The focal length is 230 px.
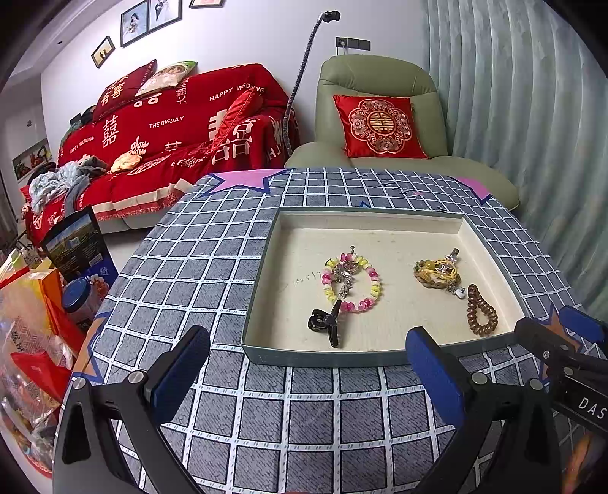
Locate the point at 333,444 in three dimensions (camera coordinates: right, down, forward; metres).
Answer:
(0.020, 0.137, 0.135)

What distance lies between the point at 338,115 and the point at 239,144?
0.54 metres

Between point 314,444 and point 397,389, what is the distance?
0.267ft

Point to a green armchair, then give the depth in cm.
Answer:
[380,114], 93.0 cm

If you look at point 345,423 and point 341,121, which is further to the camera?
point 341,121

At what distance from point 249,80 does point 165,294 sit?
1.52 m

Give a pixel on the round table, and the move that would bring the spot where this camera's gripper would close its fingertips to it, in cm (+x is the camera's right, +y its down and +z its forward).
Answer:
[190,266], offset (-15.5, -2.6, 15.6)

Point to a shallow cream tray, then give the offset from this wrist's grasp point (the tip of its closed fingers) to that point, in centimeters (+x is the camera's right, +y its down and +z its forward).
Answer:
[262,352], offset (-3.3, 3.6, 3.8)

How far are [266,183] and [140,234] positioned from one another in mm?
1251

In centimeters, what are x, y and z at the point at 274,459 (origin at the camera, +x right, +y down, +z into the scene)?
(-2.4, 14.6, 12.5)

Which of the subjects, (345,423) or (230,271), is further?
(230,271)

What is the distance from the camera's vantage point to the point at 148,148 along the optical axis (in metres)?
1.28

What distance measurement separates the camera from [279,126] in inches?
38.78

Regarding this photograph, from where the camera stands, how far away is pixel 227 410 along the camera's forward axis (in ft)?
0.51

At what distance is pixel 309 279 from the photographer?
0.26m

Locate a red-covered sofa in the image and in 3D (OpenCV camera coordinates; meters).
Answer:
[171,125], at (-0.942, -0.936, 1.239)

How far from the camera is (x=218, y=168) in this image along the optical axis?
883 millimetres

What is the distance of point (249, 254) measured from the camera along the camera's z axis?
0.990 ft

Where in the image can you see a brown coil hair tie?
(481, 315)

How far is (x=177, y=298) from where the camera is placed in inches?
9.58

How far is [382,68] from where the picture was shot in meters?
0.95

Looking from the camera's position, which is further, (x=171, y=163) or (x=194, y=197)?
(x=171, y=163)
